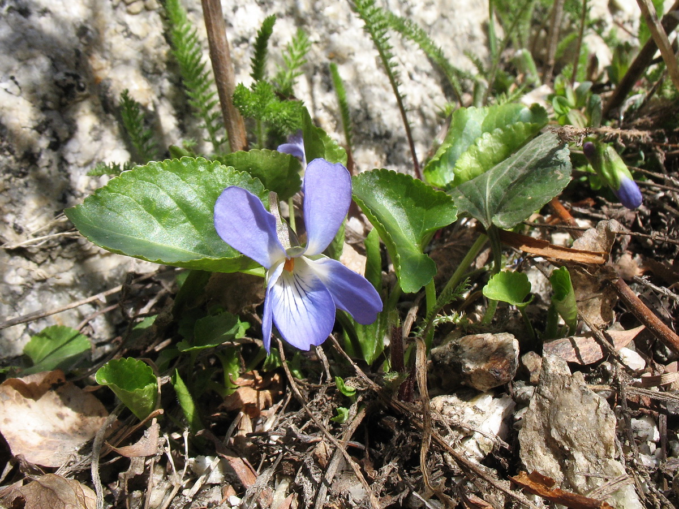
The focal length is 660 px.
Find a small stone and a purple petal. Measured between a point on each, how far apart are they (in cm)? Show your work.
Small stone: pixel (476, 361), depth ≈ 8.7 cm
Purple petal: pixel (325, 202), depth ≈ 7.8 cm
Offset in the image plane ≈ 2.8 cm
Depth offset = 8.7 - 7.8 = 0.9 cm
Distance = √(offset in the image plane² + depth offset²) = √(2.8² + 0.9²) = 2.9 cm
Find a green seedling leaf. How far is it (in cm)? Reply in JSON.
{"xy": [166, 214], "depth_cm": 8.6}
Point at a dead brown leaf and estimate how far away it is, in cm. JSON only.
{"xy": [588, 345], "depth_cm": 9.0}
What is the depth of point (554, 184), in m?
0.090
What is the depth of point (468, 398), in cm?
8.9
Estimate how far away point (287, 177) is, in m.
0.095
